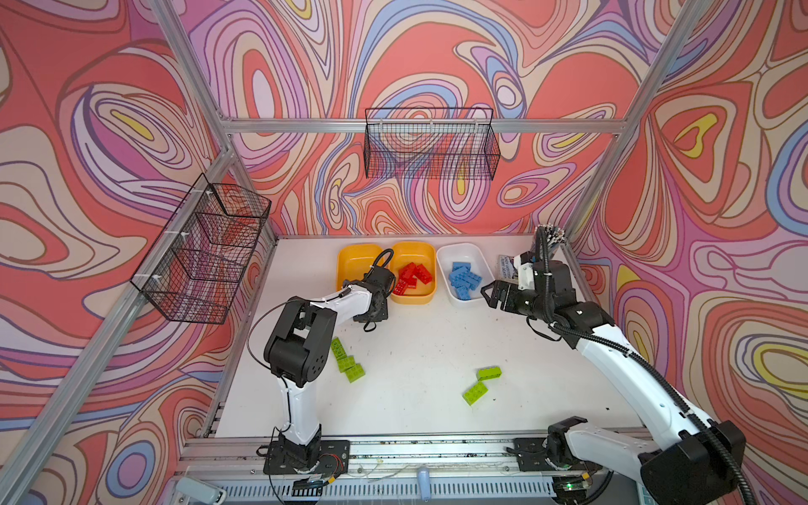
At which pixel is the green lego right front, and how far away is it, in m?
(474, 394), 0.833 m
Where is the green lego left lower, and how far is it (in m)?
(356, 373), 0.868 m
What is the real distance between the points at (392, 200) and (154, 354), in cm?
83.3
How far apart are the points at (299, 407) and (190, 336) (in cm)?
44.6
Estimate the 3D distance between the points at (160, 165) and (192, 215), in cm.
12.4
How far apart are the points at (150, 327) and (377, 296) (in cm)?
50.2
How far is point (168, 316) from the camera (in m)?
0.69
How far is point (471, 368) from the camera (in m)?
0.90
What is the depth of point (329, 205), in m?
1.18
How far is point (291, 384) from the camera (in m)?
0.54
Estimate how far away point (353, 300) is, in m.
0.66
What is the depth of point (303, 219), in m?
1.23
